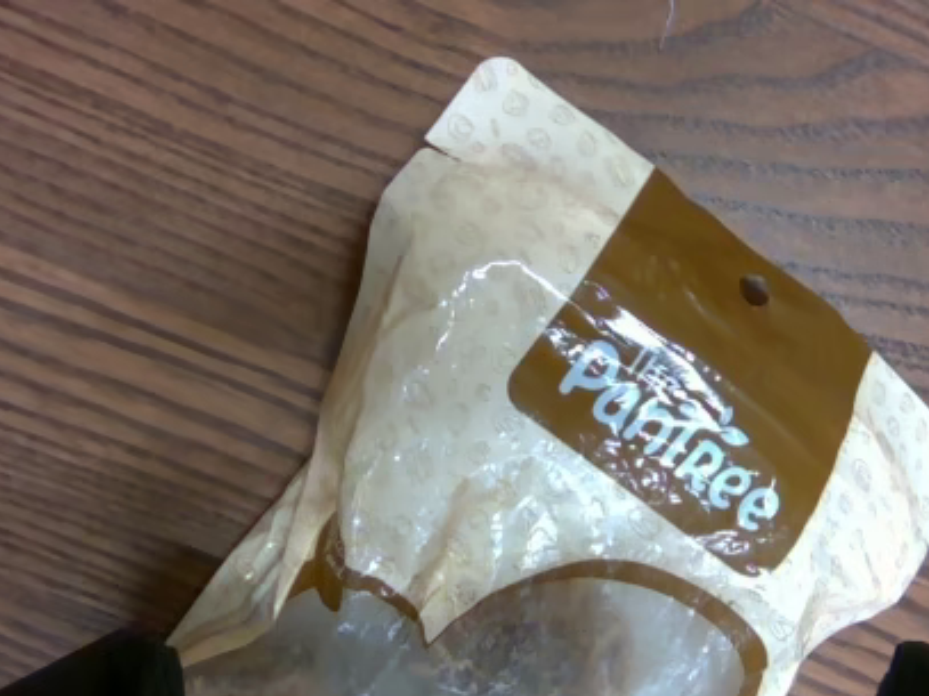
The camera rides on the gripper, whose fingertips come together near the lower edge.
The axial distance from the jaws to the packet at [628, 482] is 6 cm.
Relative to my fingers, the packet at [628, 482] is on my right.
